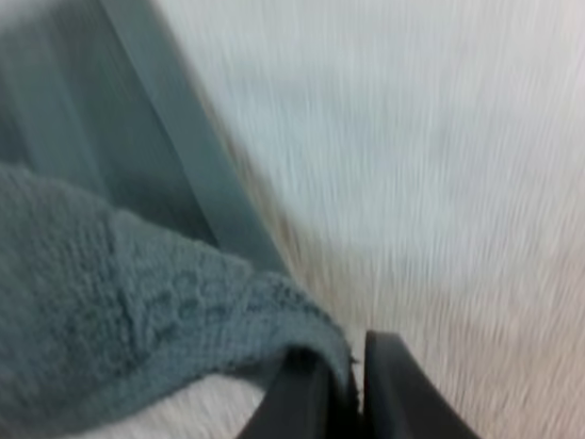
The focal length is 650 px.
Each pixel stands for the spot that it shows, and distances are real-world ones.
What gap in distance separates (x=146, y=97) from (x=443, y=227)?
0.446 ft

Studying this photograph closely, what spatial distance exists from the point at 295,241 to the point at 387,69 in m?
0.082

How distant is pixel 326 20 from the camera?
0.917 feet

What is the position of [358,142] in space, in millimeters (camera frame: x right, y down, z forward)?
(28, -32, 271)

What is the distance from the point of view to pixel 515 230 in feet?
0.858

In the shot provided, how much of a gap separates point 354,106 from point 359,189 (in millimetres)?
36

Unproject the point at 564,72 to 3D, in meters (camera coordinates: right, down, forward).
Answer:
(0.113, -0.061, 0.270)

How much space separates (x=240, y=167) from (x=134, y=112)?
5.0 centimetres

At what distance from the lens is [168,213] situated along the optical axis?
26.9cm

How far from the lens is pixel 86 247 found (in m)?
0.252

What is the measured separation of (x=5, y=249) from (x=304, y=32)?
0.150m

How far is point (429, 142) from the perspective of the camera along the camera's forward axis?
0.269m

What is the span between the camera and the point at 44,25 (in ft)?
0.939

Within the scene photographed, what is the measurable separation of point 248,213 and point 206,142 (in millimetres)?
36

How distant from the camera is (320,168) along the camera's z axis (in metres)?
0.270

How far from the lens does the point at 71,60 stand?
0.283 metres

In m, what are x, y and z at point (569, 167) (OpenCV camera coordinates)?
(0.113, -0.021, 0.264)

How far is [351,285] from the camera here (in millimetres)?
262
